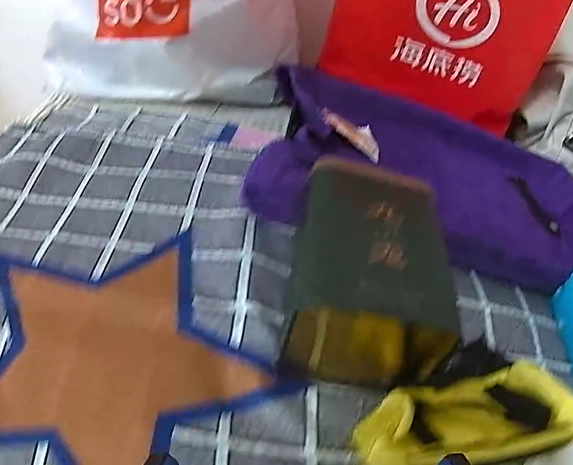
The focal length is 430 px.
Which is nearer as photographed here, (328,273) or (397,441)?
(397,441)

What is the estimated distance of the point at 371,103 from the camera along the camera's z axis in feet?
1.432

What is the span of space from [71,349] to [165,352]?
5.1cm

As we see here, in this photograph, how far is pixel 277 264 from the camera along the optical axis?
10.49 inches

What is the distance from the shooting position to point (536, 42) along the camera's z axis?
0.375 m

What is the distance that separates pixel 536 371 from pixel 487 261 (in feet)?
0.451

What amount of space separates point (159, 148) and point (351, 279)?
0.221 m

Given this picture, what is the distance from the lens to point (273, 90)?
412mm

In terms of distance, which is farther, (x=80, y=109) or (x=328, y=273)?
(x=80, y=109)

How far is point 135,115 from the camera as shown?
14.47 inches

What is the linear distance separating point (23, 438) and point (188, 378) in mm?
89

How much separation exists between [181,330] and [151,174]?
5.62 inches

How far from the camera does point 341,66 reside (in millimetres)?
436

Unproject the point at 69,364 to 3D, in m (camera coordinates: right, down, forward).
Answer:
(-0.111, 0.060, 0.190)

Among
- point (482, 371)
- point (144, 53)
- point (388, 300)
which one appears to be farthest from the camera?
point (144, 53)

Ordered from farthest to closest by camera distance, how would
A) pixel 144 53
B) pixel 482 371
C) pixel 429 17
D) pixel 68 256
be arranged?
pixel 429 17
pixel 144 53
pixel 68 256
pixel 482 371

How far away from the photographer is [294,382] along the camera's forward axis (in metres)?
0.210

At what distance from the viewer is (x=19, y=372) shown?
0.180 m

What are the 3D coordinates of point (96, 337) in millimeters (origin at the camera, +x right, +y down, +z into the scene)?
(-100, 50, 205)

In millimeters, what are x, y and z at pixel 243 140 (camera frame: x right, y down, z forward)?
(-38, -82, 371)

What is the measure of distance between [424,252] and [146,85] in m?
0.304

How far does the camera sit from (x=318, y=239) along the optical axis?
20.5 centimetres

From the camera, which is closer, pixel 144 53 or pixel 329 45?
pixel 144 53
